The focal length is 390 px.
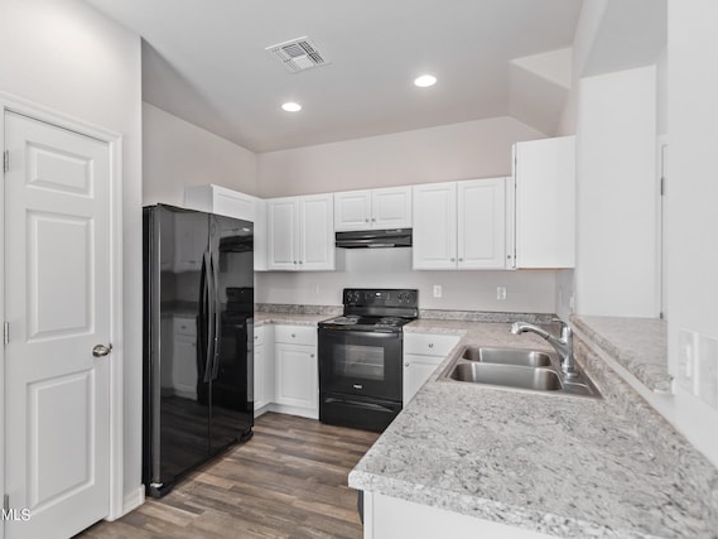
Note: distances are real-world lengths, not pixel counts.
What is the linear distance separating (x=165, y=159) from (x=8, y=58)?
5.31ft

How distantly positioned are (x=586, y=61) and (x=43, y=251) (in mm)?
2734

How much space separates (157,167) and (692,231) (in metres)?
3.40

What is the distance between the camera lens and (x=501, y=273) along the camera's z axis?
354cm

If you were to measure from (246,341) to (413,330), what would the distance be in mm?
1350

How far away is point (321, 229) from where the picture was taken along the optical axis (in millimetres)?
3788

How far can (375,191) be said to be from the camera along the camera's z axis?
3595 mm

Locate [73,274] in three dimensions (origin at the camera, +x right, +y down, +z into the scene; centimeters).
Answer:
(-142, 2, 189)

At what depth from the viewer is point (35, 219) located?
1731mm

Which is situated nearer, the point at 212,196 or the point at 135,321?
the point at 135,321

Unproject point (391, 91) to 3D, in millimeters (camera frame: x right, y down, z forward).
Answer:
(246, -1354, 2967)

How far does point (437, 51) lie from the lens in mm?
2442

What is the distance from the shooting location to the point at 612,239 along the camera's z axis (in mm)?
1978

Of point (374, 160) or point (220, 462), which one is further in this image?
point (374, 160)

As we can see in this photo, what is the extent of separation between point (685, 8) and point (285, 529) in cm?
245

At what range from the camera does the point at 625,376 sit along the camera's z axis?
4.29 ft

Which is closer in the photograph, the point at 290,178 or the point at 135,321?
the point at 135,321

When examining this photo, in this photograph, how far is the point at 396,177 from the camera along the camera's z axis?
390 cm

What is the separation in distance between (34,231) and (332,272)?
267cm

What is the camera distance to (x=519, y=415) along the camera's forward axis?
1.24 metres

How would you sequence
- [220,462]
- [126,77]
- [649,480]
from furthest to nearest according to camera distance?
1. [220,462]
2. [126,77]
3. [649,480]

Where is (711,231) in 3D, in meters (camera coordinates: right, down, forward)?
(0.62, -0.07, 0.71)

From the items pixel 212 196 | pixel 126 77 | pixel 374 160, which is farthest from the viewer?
pixel 374 160
